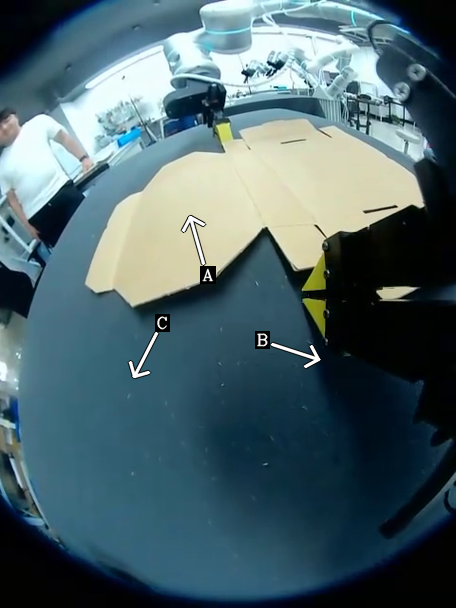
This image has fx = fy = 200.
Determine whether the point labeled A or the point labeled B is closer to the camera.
The point labeled B.

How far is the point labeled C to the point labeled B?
11.1 centimeters.

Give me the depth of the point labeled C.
11.1 centimeters.

